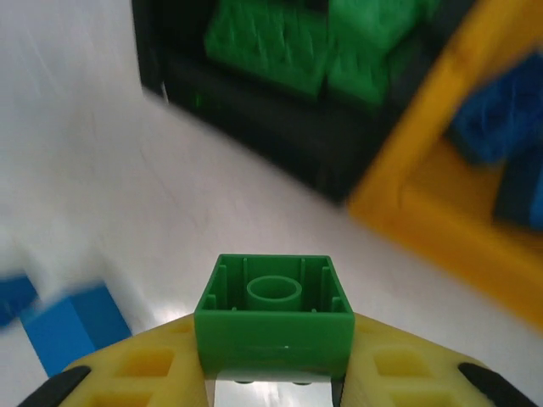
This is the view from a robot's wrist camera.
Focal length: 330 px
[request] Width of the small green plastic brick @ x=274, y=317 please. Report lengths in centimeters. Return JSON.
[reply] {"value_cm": 3.2}
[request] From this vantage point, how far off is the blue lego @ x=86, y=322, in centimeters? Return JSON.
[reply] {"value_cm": 17.2}
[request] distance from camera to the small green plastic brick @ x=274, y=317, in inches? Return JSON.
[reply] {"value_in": 2.6}
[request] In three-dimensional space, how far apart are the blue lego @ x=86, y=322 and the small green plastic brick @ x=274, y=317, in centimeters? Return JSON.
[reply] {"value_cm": 14.9}
